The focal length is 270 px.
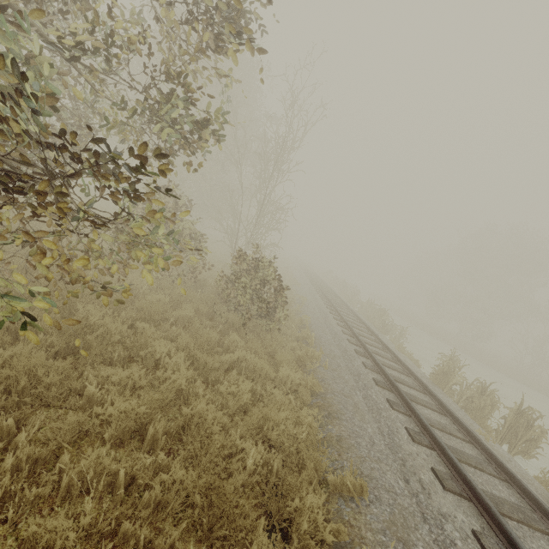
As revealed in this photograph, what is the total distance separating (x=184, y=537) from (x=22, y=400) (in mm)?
2346

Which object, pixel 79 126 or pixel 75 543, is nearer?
pixel 75 543

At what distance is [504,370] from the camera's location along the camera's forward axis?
28.2 metres

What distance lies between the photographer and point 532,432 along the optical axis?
836 centimetres

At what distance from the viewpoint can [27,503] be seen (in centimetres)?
245

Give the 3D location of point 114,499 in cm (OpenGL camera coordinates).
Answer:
(-165, -232, -283)

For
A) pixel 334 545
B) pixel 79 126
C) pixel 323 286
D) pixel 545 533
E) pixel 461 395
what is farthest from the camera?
pixel 323 286

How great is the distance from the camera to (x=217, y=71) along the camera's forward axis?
4590 mm

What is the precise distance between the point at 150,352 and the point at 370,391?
5126 mm

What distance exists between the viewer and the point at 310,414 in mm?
5148

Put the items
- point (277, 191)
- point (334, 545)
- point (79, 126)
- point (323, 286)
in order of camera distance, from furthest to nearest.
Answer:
point (277, 191) → point (323, 286) → point (79, 126) → point (334, 545)

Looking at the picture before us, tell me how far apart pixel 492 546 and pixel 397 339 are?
14.7 meters

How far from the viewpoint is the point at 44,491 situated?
99.4 inches

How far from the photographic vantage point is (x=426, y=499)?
395 cm

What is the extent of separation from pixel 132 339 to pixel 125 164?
11.3 ft

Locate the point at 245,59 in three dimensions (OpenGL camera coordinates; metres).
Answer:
(-2.31, 17.30, -22.09)

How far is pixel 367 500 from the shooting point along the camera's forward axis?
11.8 ft

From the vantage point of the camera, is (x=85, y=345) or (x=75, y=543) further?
(x=85, y=345)

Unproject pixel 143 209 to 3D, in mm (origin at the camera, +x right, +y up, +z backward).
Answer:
(-4494, 2225, -9430)

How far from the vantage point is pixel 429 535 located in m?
3.46

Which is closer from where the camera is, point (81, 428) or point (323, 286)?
point (81, 428)

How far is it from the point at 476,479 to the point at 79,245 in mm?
11307
